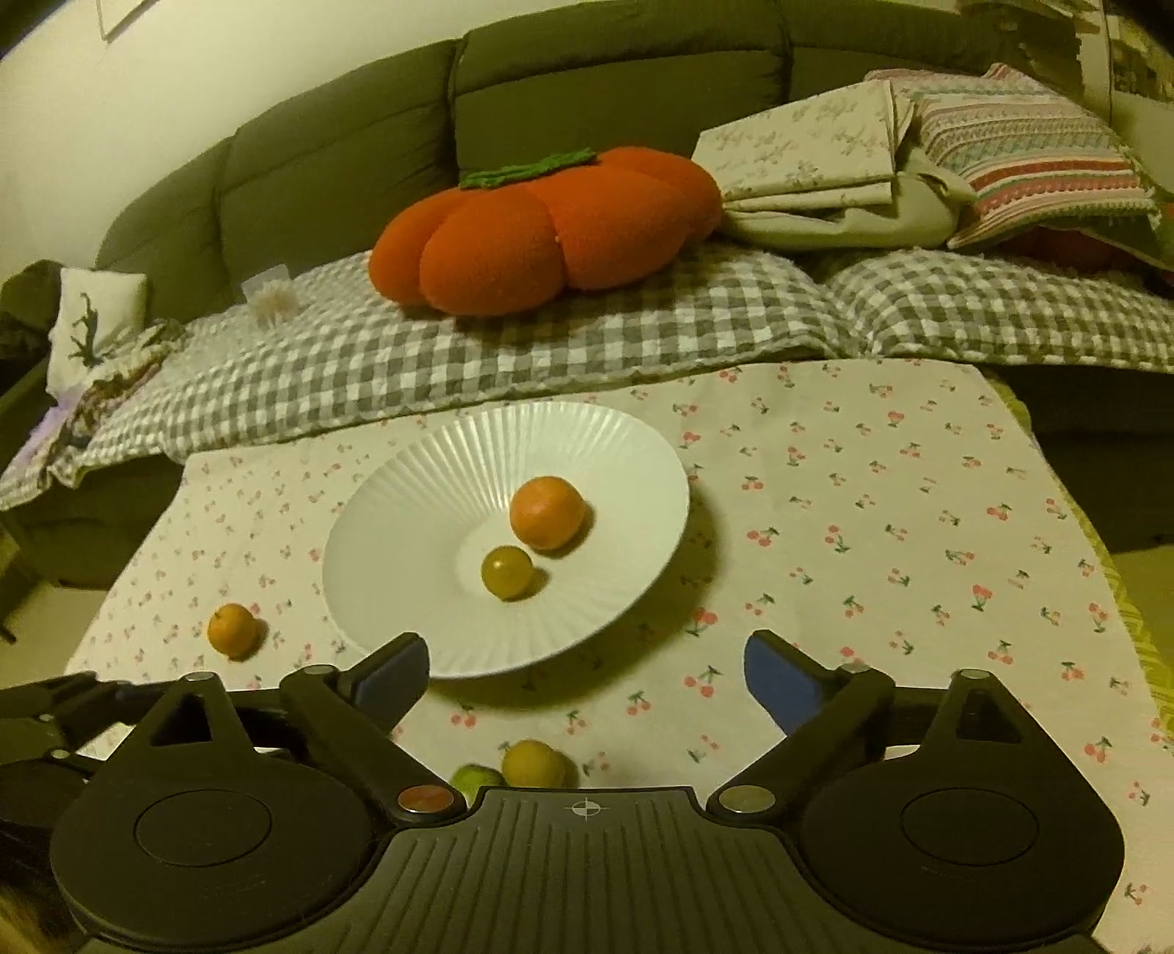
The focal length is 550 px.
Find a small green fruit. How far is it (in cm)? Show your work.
Pixel: (505, 574)
Edge pixels: (489, 553), (527, 591)
Apparent span = √((527 − 489)² + (591 − 553)²) = 54 px
Real span ≈ 2.8 cm
Depth = focal length × real span / apparent span = 550 × 2.8 / 54 = 28.5 cm
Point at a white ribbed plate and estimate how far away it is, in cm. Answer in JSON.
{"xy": [412, 500], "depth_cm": 34.2}
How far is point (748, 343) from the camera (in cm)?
40.3
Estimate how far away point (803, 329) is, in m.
0.387
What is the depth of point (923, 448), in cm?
31.5
